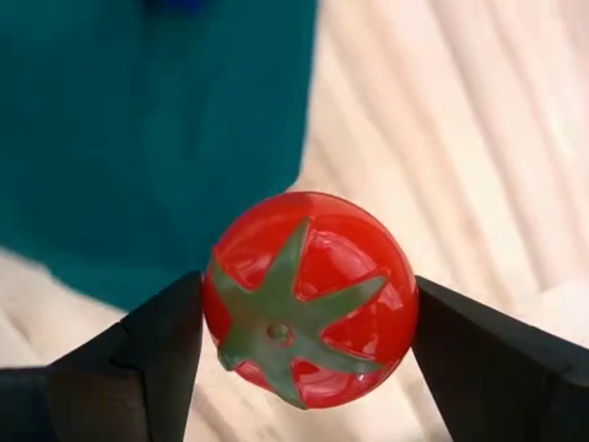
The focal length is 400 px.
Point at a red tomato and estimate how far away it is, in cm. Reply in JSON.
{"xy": [311, 296], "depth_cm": 8.3}
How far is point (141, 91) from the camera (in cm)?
22.6
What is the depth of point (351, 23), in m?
0.231
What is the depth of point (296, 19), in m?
0.227
